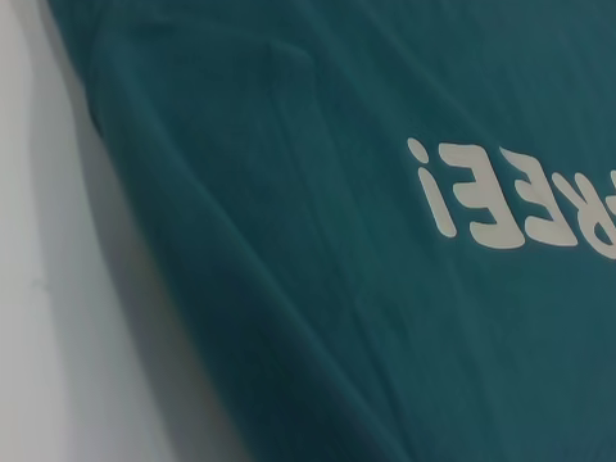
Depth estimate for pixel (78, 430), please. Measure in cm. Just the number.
19.9
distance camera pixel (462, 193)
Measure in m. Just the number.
0.339
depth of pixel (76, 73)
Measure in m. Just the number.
0.258
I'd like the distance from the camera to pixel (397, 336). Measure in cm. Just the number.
26.9
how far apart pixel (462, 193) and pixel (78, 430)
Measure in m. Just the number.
0.199
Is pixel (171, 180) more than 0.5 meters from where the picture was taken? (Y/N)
N
